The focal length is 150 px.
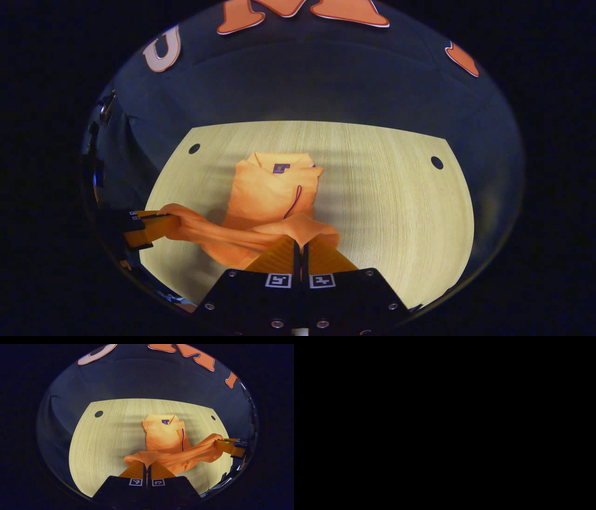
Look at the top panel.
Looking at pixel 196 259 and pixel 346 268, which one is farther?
pixel 196 259

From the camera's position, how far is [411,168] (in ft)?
1.106

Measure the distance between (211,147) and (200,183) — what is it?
0.167 metres

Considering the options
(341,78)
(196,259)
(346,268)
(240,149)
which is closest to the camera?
(346,268)

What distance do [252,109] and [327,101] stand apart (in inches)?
9.48

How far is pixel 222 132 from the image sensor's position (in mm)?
494

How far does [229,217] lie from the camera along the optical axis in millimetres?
295

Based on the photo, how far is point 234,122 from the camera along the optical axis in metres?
0.500

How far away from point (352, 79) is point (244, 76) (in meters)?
0.283

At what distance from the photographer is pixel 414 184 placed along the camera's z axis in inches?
12.09

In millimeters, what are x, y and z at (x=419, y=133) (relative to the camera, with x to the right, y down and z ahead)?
(479, -170, 425)

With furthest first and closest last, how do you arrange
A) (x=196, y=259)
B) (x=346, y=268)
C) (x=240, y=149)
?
1. (x=240, y=149)
2. (x=196, y=259)
3. (x=346, y=268)

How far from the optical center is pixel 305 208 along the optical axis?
297 millimetres

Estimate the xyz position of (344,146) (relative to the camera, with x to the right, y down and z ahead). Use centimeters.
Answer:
(13.4, -8.6, 41.6)

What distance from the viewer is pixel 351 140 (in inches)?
16.79

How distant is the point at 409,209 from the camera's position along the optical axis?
26.9 centimetres

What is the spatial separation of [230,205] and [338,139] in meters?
0.361

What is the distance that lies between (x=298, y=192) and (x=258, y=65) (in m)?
0.366

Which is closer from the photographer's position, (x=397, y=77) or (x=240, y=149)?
(x=397, y=77)

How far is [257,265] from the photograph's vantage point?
0.269ft

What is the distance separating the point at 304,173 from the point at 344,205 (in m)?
0.121

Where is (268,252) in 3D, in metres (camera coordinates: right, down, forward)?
(-0.025, 0.074, 0.102)

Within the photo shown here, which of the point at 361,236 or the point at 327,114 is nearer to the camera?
the point at 361,236
